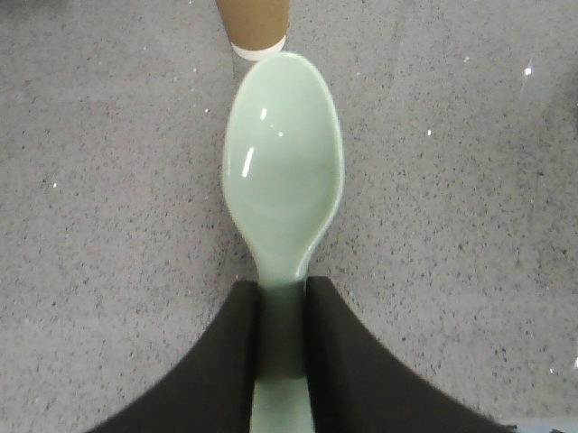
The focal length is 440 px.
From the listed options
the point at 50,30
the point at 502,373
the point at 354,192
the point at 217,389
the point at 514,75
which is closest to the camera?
the point at 217,389

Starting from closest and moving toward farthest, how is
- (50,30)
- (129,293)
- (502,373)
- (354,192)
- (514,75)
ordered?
(502,373) < (129,293) < (354,192) < (514,75) < (50,30)

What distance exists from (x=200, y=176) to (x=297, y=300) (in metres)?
0.314

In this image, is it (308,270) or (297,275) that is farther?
(308,270)

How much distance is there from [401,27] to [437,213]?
21.6cm

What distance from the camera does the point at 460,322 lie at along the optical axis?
1.132 feet

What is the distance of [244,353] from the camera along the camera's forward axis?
8.2 centimetres

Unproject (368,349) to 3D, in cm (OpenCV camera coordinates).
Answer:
(1.7, 2.9, 8.3)

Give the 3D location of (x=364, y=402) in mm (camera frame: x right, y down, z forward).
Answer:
(13, 31, 66)

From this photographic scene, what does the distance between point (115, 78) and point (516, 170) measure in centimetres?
40.0

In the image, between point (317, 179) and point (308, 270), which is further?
point (308, 270)

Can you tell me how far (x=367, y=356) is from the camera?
81mm

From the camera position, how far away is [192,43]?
487mm

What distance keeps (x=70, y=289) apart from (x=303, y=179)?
0.326 meters

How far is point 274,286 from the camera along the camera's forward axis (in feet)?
0.370

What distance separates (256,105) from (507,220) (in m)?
0.329

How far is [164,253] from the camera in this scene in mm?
383

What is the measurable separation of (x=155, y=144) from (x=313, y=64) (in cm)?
18.0

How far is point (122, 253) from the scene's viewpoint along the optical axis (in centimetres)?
38.5

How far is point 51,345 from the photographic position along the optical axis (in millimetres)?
355

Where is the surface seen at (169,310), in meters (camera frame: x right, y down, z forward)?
(-0.088, 0.093, 0.362)

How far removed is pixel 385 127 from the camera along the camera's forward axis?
42.4cm

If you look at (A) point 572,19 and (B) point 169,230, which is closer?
(B) point 169,230
